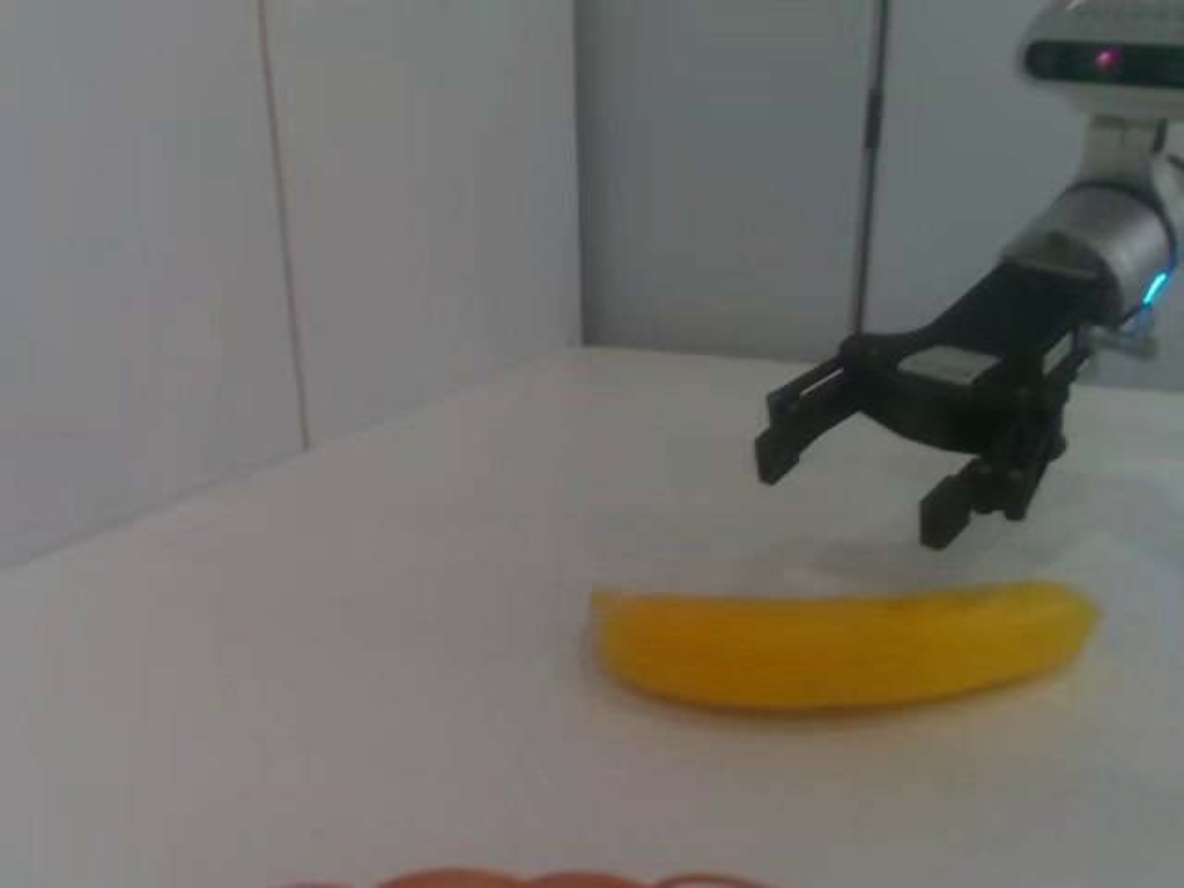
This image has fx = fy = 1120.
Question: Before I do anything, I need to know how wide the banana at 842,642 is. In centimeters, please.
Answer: For the banana at 842,642, the width is 4cm.

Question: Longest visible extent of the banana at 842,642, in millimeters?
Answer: The longest visible dimension of the banana at 842,642 is 179mm.

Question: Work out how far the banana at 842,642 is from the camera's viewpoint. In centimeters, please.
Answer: Seen from the camera, the banana at 842,642 lies at a depth of 38cm.

